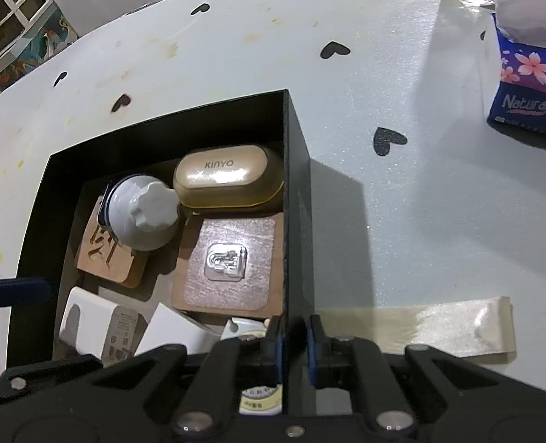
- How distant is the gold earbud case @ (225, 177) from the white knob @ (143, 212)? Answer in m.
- 0.053 m
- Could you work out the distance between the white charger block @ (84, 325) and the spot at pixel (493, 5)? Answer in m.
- 0.480 m
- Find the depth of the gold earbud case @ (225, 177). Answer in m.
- 0.198 m
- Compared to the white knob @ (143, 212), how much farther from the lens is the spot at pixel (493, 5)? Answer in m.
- 0.068 m
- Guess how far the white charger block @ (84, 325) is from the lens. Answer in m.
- 0.198 m
